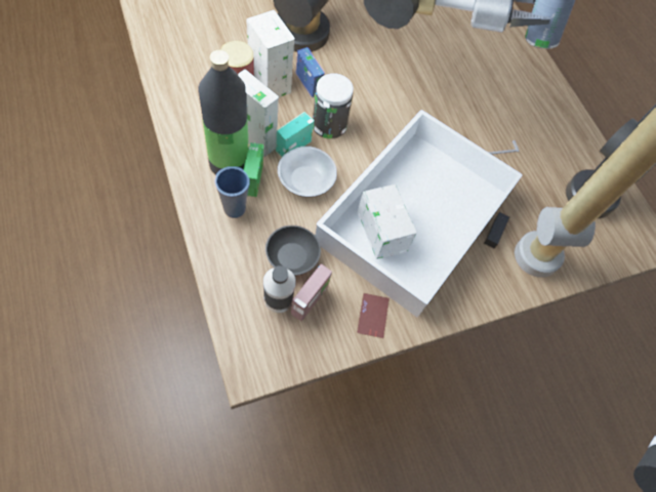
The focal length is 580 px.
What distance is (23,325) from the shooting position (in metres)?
1.895

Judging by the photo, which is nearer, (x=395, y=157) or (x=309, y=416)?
(x=395, y=157)

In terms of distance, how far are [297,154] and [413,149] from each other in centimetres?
27.1

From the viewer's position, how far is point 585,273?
1.221 m

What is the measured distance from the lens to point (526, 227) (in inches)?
49.53

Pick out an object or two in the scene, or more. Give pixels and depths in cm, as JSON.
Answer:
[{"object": "box", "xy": [385, 221], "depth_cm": 112.8}, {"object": "cup", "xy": [233, 185], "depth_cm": 116.9}, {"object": "bowl", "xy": [306, 171], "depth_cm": 126.0}, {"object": "bottle", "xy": [279, 289], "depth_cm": 103.0}]

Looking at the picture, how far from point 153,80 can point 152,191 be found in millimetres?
889

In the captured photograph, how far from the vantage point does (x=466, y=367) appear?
1.983 metres

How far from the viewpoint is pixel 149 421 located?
1.799m

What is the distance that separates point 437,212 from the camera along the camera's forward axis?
49.13 inches

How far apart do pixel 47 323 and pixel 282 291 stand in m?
1.228

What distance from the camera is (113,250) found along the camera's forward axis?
2.045 m

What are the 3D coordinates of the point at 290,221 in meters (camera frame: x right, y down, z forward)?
(-0.078, -0.050, 1.205)

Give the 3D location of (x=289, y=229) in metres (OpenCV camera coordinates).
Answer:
(-0.078, -0.034, 1.166)

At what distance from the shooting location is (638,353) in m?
2.071

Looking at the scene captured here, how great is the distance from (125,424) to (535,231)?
4.412 feet

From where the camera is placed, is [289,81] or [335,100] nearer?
[335,100]

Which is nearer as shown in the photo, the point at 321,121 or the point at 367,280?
the point at 367,280
